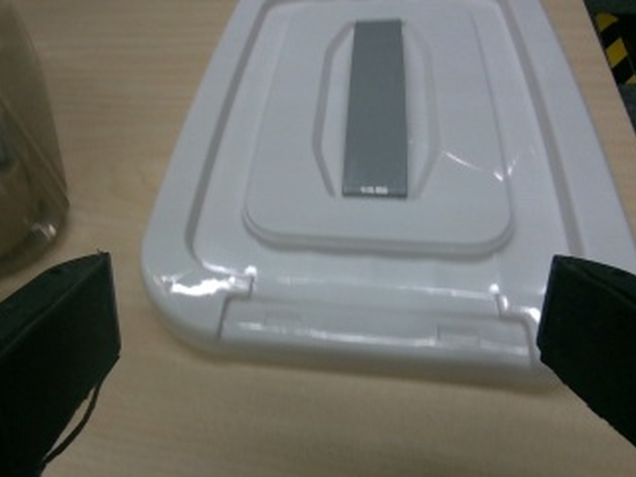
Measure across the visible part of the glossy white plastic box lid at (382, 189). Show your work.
Physical span ~ 16.9 cm
Opposite edges: (161, 189), (615, 189)
Apparent span = 615 - 161 = 454 px
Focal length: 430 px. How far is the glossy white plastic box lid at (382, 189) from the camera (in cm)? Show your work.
Depth = focal length * physical span / apparent span = 430 * 16.9 / 454 = 16.0 cm
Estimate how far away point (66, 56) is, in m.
0.264
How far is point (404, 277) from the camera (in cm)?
14.8
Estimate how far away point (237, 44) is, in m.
0.236
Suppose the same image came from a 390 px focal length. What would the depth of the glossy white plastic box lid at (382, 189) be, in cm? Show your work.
Depth = focal length * physical span / apparent span = 390 * 16.9 / 454 = 14.5 cm
